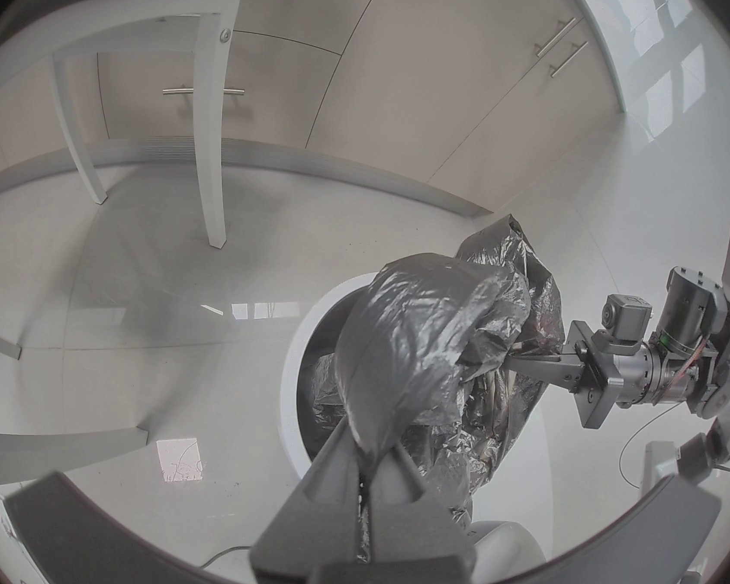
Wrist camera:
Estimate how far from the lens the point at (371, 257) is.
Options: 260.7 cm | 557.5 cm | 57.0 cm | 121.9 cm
57.0 cm
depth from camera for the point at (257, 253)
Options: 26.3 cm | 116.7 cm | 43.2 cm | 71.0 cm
43.2 cm
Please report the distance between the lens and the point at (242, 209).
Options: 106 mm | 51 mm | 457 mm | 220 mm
457 mm
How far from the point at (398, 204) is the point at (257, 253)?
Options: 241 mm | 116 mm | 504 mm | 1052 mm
504 mm
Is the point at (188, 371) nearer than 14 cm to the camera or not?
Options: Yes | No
No
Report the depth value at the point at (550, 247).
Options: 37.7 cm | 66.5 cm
66.5 cm
